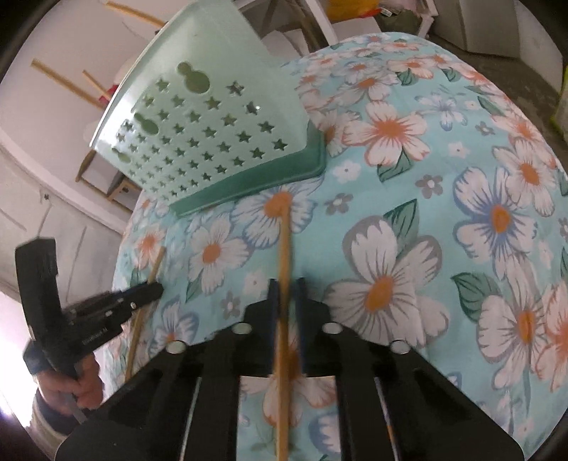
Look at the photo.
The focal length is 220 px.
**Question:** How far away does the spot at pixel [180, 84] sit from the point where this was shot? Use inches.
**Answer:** Estimated at 3.7 in.

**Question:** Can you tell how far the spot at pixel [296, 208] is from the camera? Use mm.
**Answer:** It's about 135 mm away.

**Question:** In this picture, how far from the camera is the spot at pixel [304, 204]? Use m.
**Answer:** 0.134 m, roughly.

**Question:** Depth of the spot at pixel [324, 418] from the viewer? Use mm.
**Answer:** Close to 77 mm.

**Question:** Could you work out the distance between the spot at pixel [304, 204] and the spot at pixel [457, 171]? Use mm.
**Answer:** I get 101 mm.

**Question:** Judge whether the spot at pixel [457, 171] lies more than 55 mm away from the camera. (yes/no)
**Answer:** yes

